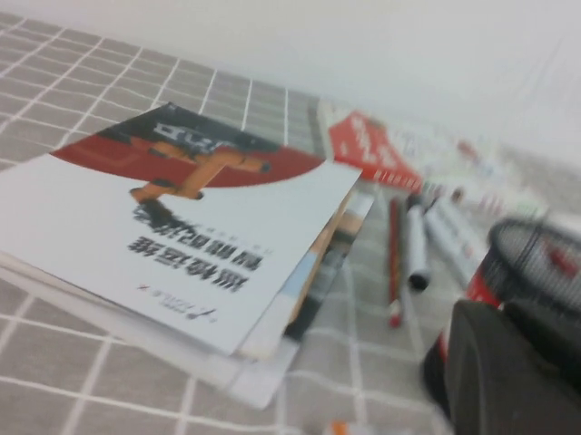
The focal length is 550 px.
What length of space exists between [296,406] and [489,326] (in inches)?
8.27

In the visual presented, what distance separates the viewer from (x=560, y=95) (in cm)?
75.6

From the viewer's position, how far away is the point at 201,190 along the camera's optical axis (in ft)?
1.401

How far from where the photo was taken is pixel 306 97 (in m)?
0.746

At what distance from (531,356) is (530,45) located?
2.413 feet

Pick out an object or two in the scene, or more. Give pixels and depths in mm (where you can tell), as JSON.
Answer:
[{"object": "pen", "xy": [395, 263], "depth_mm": 438}, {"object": "holder", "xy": [536, 254]}]

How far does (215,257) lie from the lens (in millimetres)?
354

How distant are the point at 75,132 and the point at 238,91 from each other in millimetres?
258

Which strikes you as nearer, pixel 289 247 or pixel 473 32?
pixel 289 247

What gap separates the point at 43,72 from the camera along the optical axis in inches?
22.64

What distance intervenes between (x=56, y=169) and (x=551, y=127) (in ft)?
2.189

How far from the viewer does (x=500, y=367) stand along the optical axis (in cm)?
8.7

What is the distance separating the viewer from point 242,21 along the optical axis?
0.714 meters

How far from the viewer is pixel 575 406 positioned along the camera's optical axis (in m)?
0.077

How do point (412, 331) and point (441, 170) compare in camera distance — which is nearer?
point (412, 331)

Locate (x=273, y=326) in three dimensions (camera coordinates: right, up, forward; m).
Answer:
(-0.007, -0.058, 0.312)

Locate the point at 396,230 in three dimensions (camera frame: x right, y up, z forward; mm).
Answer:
(98, -5, 486)

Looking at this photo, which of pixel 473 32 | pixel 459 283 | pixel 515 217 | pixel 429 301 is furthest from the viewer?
pixel 473 32
